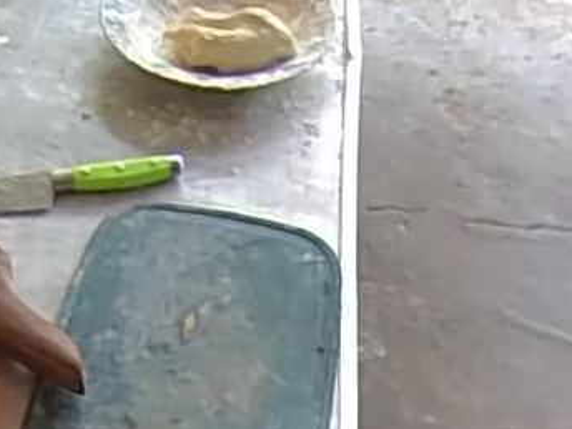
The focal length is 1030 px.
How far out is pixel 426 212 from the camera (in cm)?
181.2

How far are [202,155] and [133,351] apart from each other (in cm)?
19.4

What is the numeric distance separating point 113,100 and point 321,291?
0.796 ft

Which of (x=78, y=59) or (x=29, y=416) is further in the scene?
(x=78, y=59)

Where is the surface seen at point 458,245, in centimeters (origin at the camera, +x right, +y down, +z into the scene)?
(28.9, 5.1, 176.2)

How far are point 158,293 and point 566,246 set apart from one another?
1.235m

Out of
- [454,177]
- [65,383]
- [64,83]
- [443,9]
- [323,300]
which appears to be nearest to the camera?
[65,383]

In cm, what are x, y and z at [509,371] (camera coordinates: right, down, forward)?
(33.7, 23.6, 160.0)

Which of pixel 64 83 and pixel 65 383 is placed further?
pixel 64 83

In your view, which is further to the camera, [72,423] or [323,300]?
[323,300]

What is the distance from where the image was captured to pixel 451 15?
84.24 inches

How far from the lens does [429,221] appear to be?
5.880 ft

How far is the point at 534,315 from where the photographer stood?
1681 millimetres

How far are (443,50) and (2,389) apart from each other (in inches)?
61.32

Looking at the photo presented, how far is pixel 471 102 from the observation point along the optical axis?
2006mm

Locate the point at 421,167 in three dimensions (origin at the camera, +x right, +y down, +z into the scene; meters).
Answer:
(0.241, -0.086, 1.857)

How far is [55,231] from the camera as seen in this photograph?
74.1cm

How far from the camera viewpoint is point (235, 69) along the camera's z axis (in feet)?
2.789

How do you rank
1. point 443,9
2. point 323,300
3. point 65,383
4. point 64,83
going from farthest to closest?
point 443,9 → point 64,83 → point 323,300 → point 65,383

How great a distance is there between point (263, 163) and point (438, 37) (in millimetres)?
1346

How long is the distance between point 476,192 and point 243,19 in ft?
3.583

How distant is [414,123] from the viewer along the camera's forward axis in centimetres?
191.7

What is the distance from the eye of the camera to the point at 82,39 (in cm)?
88.8
